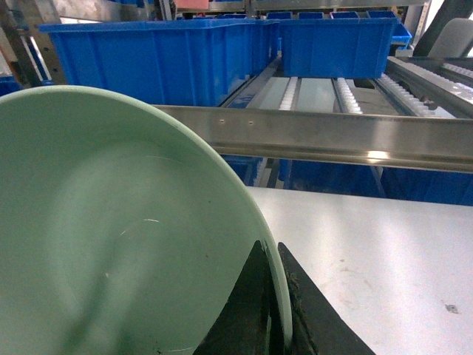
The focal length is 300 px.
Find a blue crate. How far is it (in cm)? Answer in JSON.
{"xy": [349, 48], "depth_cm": 91.9}
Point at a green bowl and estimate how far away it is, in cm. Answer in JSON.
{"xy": [130, 228], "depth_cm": 12.5}
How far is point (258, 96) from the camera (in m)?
0.719
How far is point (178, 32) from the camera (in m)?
0.524
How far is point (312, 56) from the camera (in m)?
0.949
